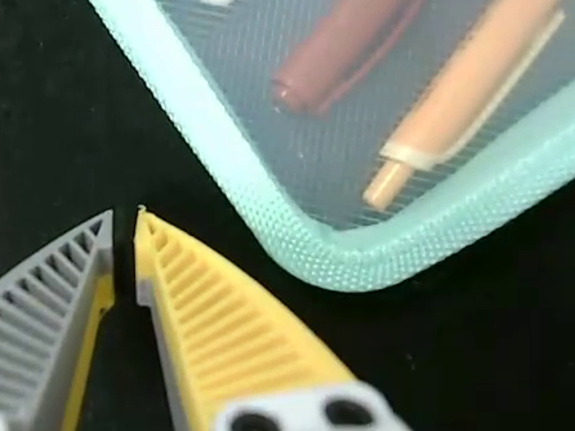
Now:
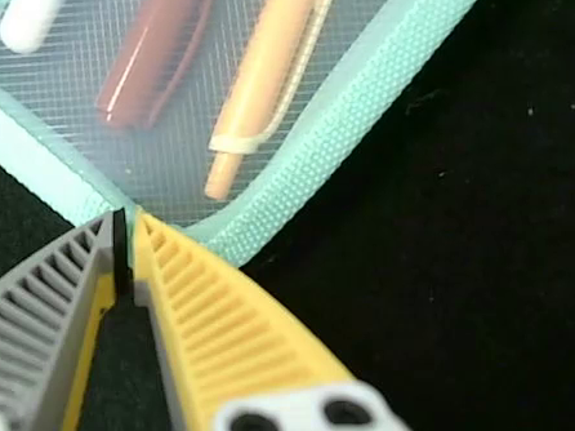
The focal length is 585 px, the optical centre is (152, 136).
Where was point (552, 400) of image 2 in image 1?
out of view
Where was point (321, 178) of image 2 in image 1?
[501, 220]
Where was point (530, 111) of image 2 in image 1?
out of view
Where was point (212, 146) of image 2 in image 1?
[384, 151]
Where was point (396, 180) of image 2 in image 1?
[568, 241]
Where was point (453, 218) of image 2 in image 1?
out of view
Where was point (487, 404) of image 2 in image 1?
out of view
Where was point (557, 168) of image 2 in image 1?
out of view
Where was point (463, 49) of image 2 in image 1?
out of view
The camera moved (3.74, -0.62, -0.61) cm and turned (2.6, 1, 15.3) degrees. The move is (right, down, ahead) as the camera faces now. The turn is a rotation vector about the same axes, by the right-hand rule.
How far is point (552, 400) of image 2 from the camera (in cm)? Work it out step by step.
Match in image 1: out of view, so can't triangulate
Depth by eye ~ 13.0 cm
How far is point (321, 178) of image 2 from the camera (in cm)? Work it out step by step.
Match in image 1: (501, 220)
Lens distortion: small
Without the rotation = (501, 220) rotated by (-2.6, -1, -15.3) degrees = (502, 152)
Disparity in x = 502 - 321 = 181 px
Pixels from centre = 502 - 152 = 350 px
Depth = (focal length * move right - pixels from centre * move ahead) / disparity = (585 * 3.74 - 350 * (-0.61)) / 181 = (2187.9 - (-213.5)) / 181 = 2401.4 / 181 = 13.3 cm
